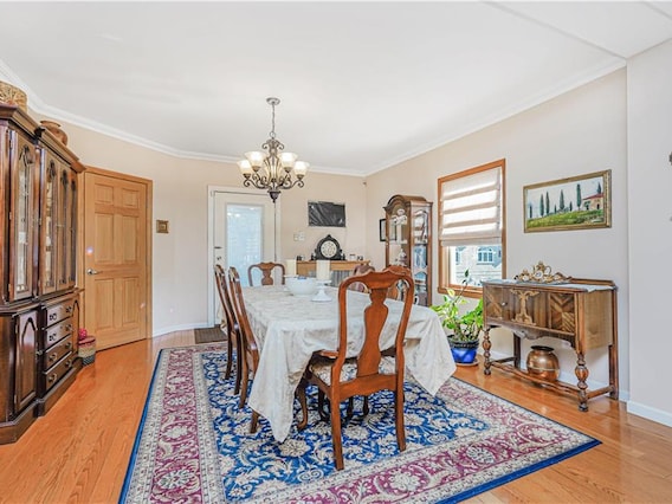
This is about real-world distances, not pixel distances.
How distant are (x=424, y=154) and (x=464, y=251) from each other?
1.45m

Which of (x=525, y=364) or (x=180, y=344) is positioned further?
(x=180, y=344)

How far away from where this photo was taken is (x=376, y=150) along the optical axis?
504 cm

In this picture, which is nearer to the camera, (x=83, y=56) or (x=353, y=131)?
(x=83, y=56)

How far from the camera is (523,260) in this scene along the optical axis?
10.9 ft

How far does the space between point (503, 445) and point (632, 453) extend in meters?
0.67

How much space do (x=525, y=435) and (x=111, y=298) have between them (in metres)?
4.40

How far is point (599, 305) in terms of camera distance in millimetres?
2541

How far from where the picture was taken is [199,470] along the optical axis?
185 cm

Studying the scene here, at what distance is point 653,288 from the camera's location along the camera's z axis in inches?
90.1

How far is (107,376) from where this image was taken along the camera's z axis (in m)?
3.33

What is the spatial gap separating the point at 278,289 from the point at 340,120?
190cm

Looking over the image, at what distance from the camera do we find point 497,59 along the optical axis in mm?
2620

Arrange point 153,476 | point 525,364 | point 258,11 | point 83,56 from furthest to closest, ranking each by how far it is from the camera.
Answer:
point 525,364, point 83,56, point 258,11, point 153,476

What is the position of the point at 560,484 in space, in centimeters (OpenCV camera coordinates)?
(106, 109, 168)

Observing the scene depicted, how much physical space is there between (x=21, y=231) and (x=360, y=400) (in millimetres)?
2543

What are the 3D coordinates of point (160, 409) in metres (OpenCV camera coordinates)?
(-1.21, 1.09, 2.57)

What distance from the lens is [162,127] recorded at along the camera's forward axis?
418 centimetres

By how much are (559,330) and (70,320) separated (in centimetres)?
395

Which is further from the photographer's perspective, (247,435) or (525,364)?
(525,364)

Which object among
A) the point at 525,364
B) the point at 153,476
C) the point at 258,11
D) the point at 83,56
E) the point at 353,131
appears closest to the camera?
the point at 153,476

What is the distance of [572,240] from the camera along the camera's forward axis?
9.55 ft

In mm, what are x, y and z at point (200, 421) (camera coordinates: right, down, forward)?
(-869, 1094, 2393)
